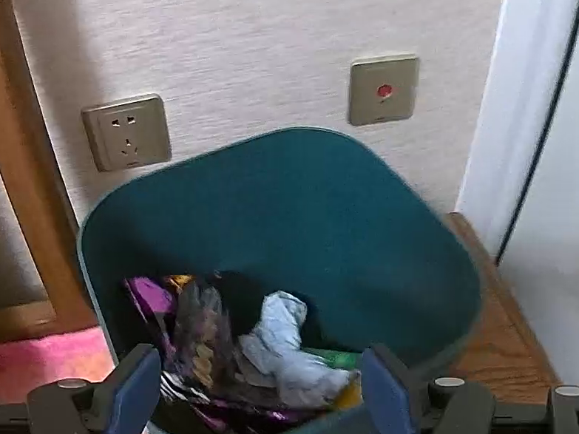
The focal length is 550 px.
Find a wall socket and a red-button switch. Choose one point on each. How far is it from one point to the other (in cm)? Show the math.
Wall socket: pixel (127, 132), depth ≈ 58.5 cm
Red-button switch: pixel (384, 90), depth ≈ 60.7 cm
Offset across the image ≈ 29.0 cm
Depth offset = 60.7 − 58.5 = 2.2 cm
Distance = √(offset across the image² + depth offset²) = √(29.0² + 2.2²) = 29.1 cm
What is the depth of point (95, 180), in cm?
61.7
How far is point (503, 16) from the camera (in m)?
0.55
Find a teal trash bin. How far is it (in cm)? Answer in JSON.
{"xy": [342, 205], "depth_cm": 42.4}
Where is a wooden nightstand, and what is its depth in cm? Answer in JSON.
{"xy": [504, 323], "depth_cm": 62.0}
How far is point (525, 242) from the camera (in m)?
0.70
